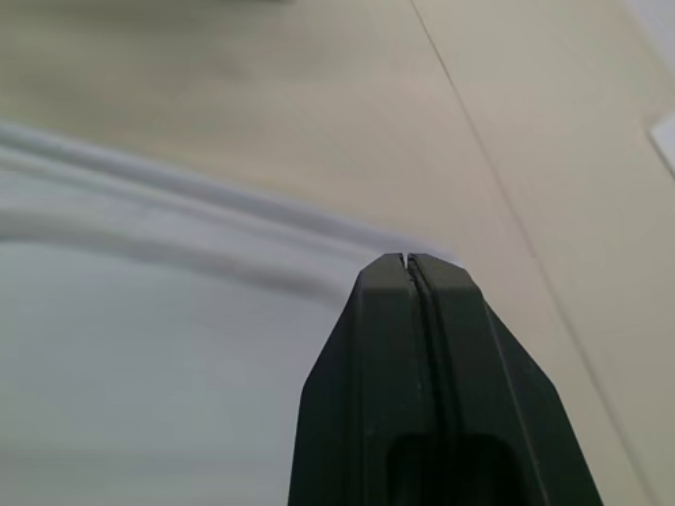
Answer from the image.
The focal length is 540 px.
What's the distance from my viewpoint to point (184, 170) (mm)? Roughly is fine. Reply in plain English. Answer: 180 mm, roughly.
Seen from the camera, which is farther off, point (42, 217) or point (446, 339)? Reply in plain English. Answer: The farther one is point (42, 217).
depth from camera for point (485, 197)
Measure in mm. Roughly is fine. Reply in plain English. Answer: It's roughly 266 mm from the lens.
